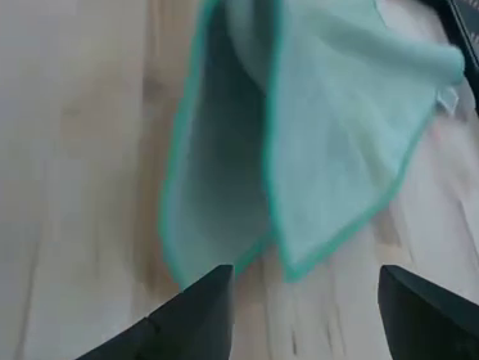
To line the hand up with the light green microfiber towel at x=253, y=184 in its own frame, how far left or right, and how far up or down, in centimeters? left by 2.0; down by 2.2
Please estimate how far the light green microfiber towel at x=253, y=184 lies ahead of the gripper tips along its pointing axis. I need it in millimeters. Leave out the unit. 153
